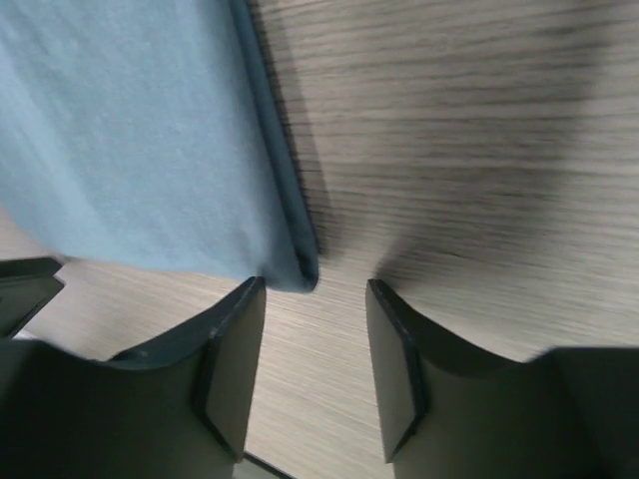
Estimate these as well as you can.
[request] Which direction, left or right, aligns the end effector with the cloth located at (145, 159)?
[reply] Left
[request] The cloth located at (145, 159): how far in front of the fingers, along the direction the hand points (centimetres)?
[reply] 4.9 centimetres
